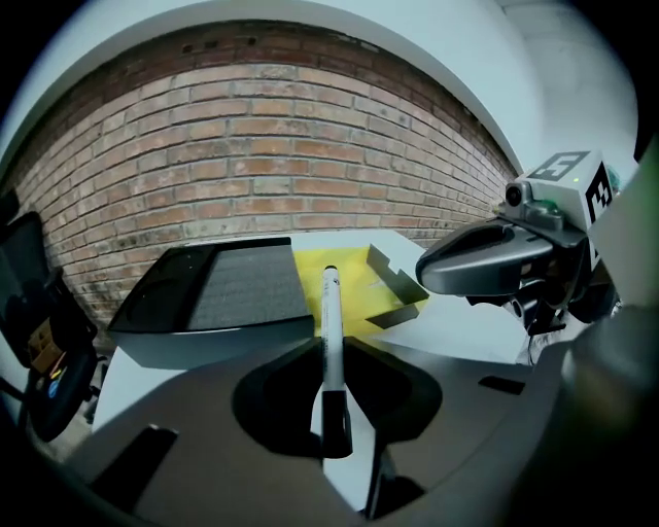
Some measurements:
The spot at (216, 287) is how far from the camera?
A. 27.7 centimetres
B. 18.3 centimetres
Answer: B
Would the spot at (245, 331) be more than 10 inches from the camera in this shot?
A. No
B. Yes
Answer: A
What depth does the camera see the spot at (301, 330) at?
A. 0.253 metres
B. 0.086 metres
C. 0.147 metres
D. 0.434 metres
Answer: C
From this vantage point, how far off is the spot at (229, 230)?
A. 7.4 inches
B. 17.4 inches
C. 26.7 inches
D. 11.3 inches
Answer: B
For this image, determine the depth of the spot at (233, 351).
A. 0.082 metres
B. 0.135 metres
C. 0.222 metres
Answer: B
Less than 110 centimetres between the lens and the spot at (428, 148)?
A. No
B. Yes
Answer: B
